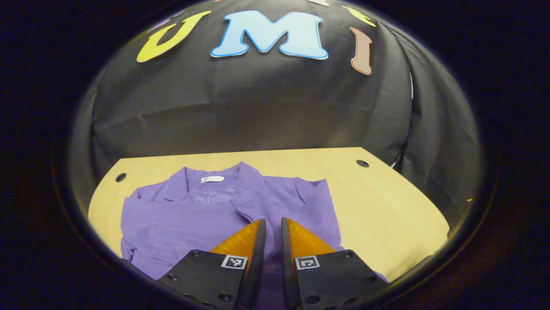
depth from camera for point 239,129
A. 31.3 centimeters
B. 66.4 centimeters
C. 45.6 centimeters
C
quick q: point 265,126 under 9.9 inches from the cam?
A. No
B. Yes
A
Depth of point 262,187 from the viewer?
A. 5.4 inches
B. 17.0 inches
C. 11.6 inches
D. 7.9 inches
C
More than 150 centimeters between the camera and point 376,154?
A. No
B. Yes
A
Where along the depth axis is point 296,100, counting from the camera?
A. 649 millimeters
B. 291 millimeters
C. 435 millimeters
C
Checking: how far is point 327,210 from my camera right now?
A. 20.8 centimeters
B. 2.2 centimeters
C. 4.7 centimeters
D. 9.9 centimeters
A
